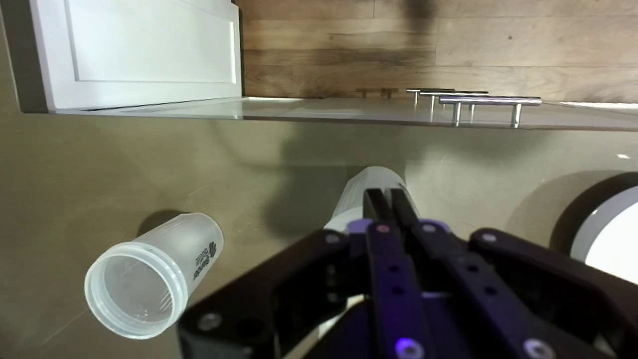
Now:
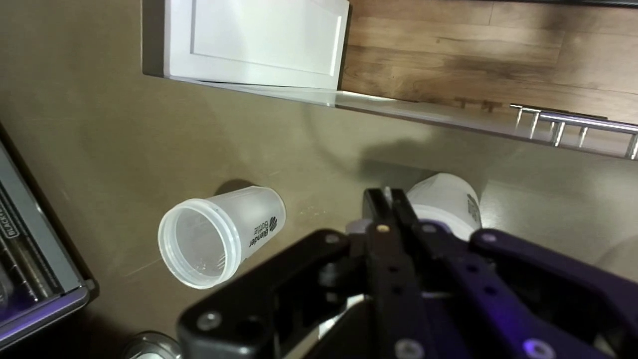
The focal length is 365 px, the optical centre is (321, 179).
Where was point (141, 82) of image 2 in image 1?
[22, 122]
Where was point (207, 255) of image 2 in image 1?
[146, 300]
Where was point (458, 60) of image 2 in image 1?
[352, 53]
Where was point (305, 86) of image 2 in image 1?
[209, 98]
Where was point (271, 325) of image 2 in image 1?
on the gripper
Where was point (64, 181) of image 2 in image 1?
out of view
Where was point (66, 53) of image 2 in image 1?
out of view
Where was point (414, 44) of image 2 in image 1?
[309, 42]
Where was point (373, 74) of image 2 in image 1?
[275, 76]
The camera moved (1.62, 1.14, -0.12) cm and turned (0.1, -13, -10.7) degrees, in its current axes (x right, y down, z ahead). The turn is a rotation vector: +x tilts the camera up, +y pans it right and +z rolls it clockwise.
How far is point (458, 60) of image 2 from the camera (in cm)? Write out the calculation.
Same point in image 1: (352, 53)
Lens distortion: small
Corrected for the turn = (352, 53) rotated by (-0.1, 13, 10.7) degrees = (463, 63)
Shift in x = 463 - 458 = 5 px, too small to triangulate
Depth by eye ~ 118.6 cm
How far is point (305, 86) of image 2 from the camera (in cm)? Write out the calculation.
Same point in image 1: (209, 98)
Lens distortion: small
Corrected for the turn = (209, 98) rotated by (-0.1, 13, 10.7) degrees = (311, 91)
Shift in x = 311 - 305 = 6 px, too small to triangulate
Depth by eye ~ 99.8 cm
